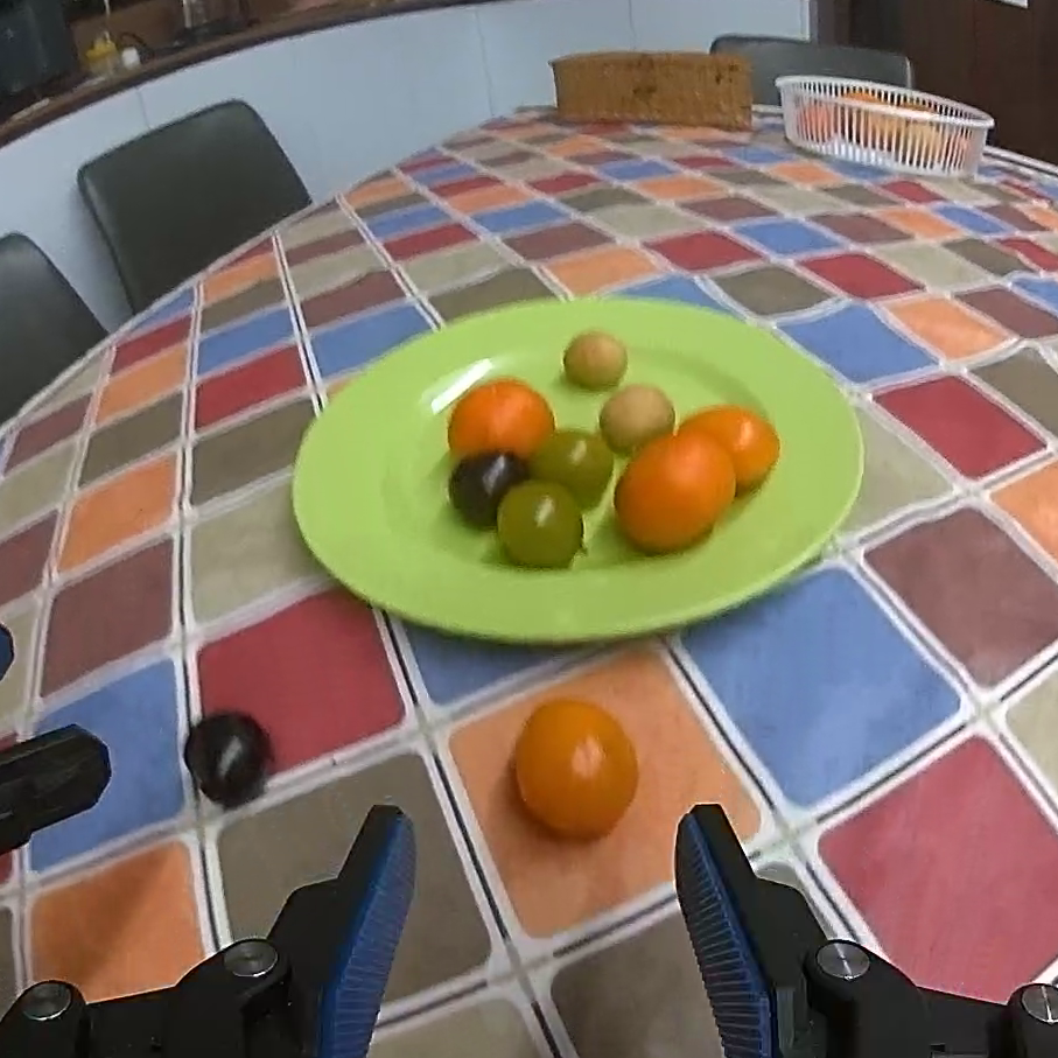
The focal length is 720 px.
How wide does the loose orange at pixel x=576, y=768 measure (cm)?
I'd say 3 cm.
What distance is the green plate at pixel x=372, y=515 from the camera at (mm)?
That's 250 mm.
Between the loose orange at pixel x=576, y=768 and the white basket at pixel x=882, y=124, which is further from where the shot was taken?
The white basket is farther.
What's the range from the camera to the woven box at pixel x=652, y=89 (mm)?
708 mm from the camera.
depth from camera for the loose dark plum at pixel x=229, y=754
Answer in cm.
About 18 cm.
